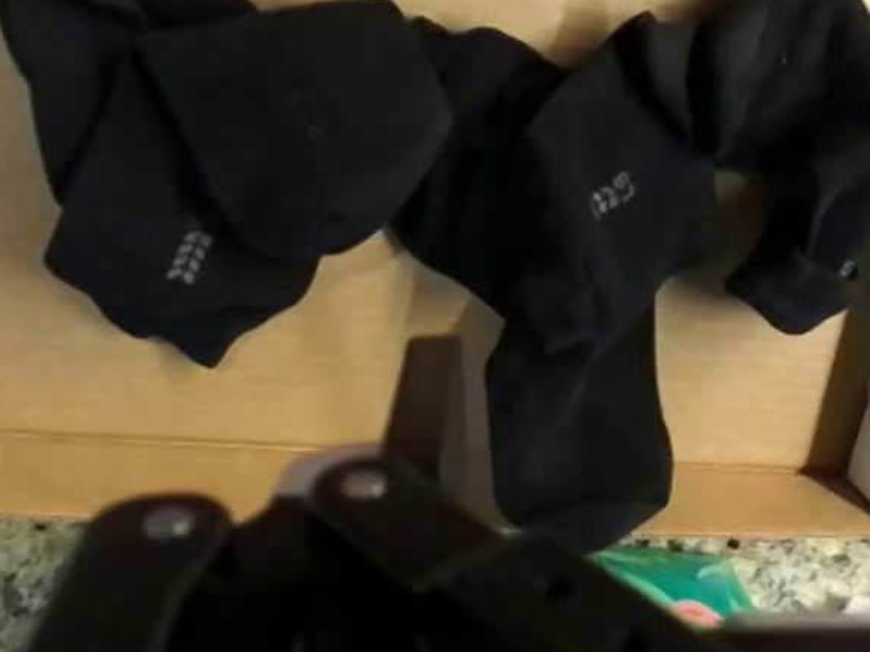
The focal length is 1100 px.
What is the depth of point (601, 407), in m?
0.394
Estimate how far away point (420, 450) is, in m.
0.126
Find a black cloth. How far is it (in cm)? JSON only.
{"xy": [252, 131], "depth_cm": 32.6}
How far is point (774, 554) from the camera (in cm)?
46.2
